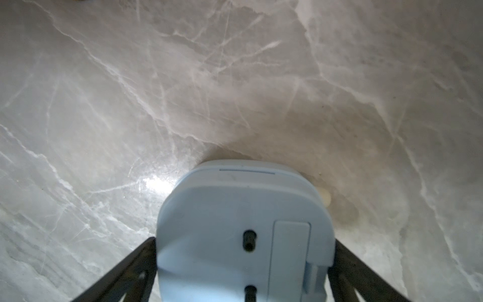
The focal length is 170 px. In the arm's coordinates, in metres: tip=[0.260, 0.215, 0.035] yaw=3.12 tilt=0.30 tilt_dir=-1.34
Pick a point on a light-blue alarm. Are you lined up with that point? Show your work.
Light-blue alarm: at (222, 209)
Where the gripper would land: (241, 247)
Error right in the picture ≈ -0.008 m
Error up in the picture ≈ 0.028 m
Picture right, in the arm's axes = (cos(yaw), sin(yaw)) = (cos(3.12), sin(3.12)) = (-1.000, 0.022)
Picture up, in the arm's axes = (-sin(yaw), cos(yaw)) = (-0.022, -1.000)
Move = error right × picture right + error up × picture up = -0.008 × (-1.000, 0.022) + 0.028 × (-0.022, -1.000) = (0.007, -0.028) m
Goal = tip + move = (0.260, 0.215) + (0.007, -0.028) = (0.267, 0.187) m
Length of the move = √(0.007² + (-0.028)²) = 0.029 m
Lined up (within 0.02 m)? 0.029 ≥ 0.02, so no
